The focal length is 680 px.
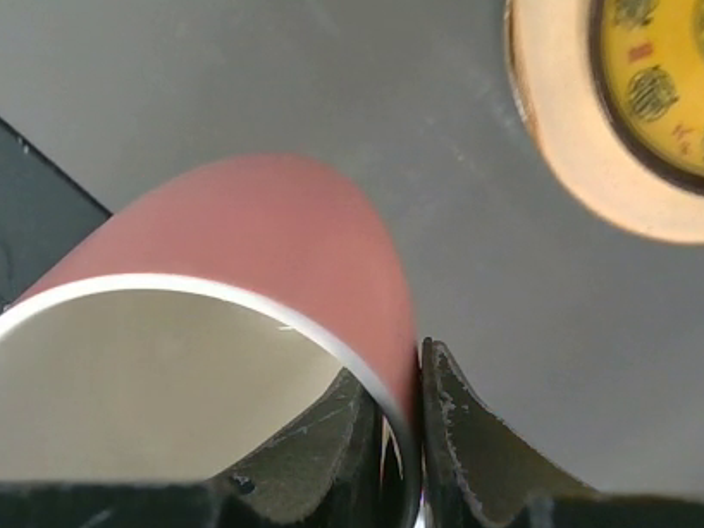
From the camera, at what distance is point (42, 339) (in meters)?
0.134

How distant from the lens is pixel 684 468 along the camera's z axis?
389 millimetres

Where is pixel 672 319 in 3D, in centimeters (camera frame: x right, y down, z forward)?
(17.4, 3.0, 35.1)

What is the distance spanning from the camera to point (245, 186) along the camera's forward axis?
0.459ft

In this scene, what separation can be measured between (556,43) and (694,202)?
0.094 m

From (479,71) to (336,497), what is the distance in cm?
27.2

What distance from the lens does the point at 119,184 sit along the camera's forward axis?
0.348m

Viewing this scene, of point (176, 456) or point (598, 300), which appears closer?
point (176, 456)

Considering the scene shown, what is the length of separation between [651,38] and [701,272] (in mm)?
132

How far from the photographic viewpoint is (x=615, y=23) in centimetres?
27.0

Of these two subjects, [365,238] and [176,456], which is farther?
[176,456]

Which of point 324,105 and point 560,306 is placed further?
point 560,306

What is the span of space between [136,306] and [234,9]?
7.37 inches

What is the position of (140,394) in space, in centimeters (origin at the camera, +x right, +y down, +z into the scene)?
(-5.0, 3.1, 16.8)

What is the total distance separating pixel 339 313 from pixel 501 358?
0.276 meters

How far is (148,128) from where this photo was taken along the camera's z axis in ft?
1.101

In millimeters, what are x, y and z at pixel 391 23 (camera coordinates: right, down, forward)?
(18, -109, 306)

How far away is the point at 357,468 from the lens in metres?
0.083

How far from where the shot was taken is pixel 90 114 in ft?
1.100

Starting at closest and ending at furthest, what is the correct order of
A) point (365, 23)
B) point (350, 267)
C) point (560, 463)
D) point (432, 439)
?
point (432, 439) < point (350, 267) < point (365, 23) < point (560, 463)

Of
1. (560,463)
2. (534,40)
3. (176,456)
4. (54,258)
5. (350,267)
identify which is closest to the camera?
(350,267)

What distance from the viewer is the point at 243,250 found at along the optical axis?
0.371 ft

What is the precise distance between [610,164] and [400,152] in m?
0.100
